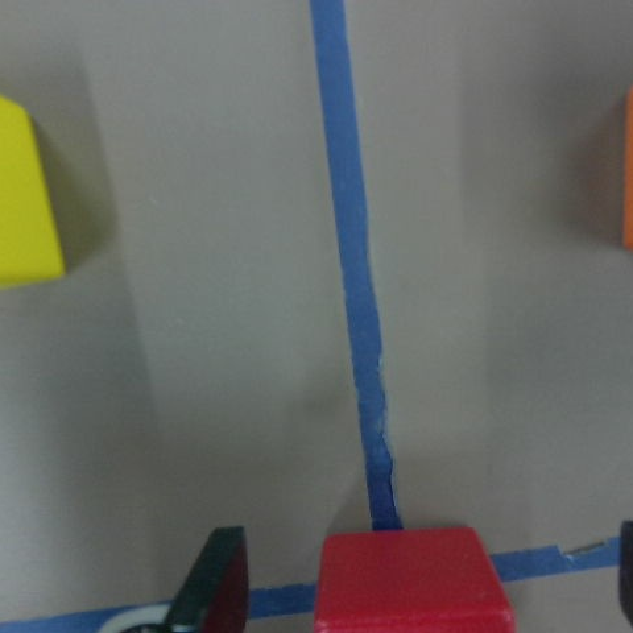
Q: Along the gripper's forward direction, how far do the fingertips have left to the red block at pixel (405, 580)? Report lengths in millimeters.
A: 15 mm
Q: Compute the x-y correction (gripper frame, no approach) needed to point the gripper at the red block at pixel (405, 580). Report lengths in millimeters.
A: left by 5 mm, then down by 20 mm
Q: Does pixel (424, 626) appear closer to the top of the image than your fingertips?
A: no
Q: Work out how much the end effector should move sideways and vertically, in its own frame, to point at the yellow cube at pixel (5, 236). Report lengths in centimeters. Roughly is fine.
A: left by 11 cm, then up by 8 cm
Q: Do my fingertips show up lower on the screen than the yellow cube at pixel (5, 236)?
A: yes
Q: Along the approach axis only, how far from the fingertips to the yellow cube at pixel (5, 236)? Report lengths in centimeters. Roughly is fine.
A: 1 cm
